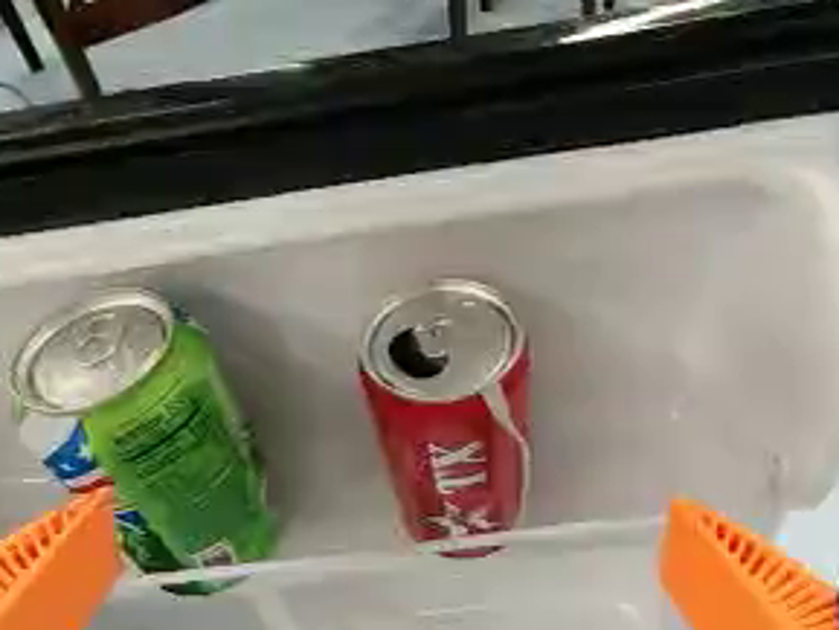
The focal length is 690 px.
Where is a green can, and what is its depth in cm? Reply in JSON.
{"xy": [181, 460], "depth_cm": 22.1}
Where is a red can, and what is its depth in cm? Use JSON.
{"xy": [463, 460], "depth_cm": 22.4}
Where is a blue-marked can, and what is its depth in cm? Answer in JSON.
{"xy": [65, 454], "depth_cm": 20.7}
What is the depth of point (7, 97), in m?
2.198
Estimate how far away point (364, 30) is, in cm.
219.1
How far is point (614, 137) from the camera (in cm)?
20.6
